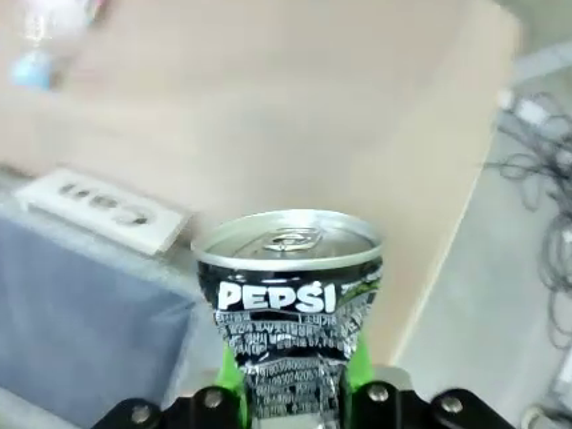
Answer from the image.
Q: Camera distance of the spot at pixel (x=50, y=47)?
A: 12.8in
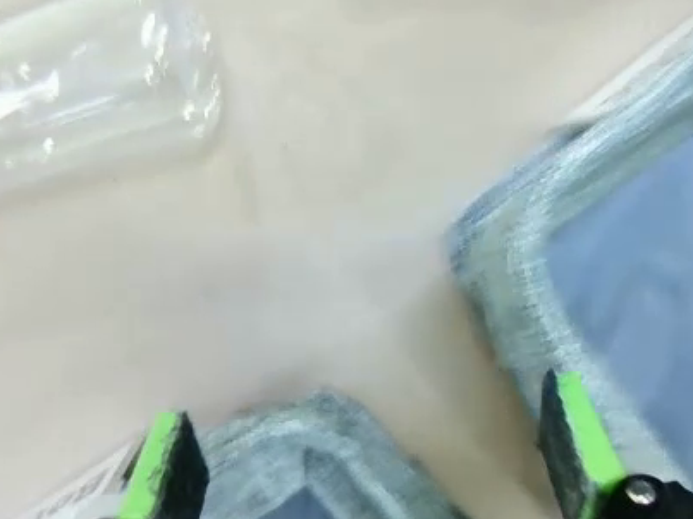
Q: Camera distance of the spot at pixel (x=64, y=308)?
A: 11.5in
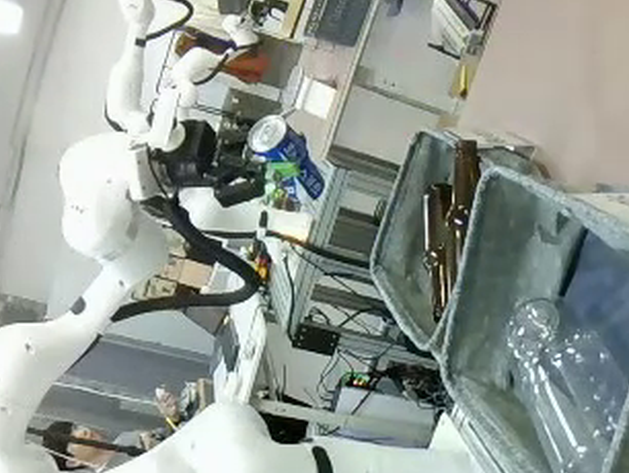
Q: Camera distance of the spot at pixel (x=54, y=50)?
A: 195.6in
